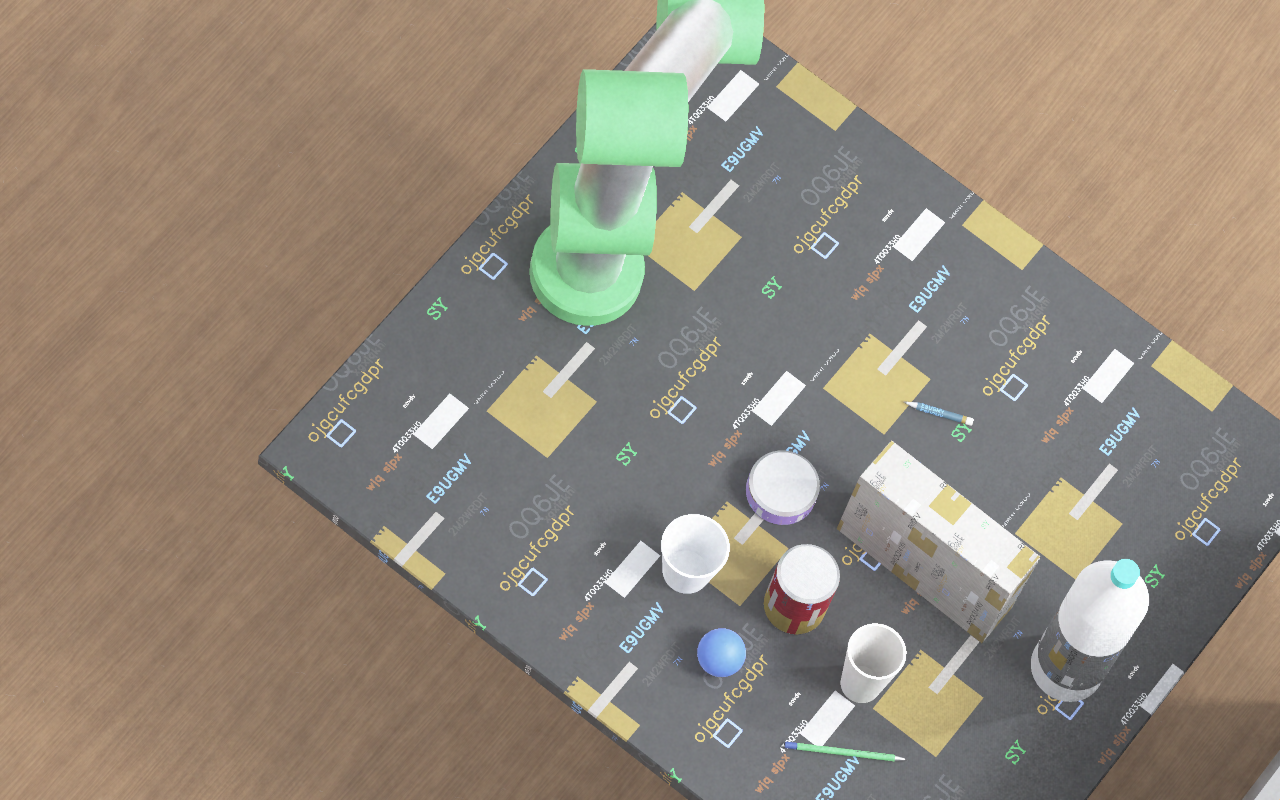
Distance of the cup at (x=693, y=552) from camera < 8 meters? Reply YES or NO.
=> YES
What's the length of the vector from the can at (x=782, y=487) to point (x=874, y=538), in meters? Number only.
=> 0.13
Measure point (x=1023, y=362) to the ball at (x=721, y=652), straight line. Report lengths in meters. Number only.
=> 0.57
How far is the cup at (x=693, y=552) located from point (x=503, y=165), in meters? Number only.
=> 1.03
What is the depth value of the can at (x=782, y=487), in meters? Number only.
=> 5.15
Depth to point (x=586, y=108), please. Report lengths in meters. Number only.
=> 4.80
Compute the depth of point (x=914, y=640) in camera coordinates. Report lengths in meters. Number only.
=> 5.14
